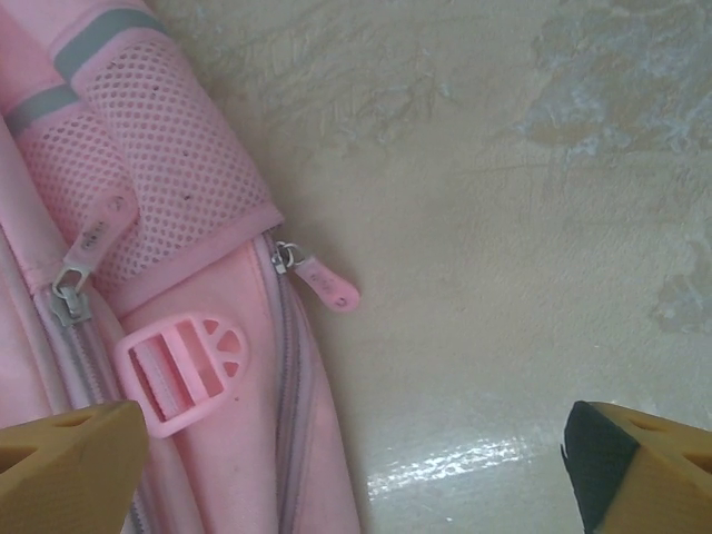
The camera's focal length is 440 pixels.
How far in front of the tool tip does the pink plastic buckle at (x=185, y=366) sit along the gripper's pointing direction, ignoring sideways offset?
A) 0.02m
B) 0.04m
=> B
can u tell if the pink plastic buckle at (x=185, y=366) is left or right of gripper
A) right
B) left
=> B
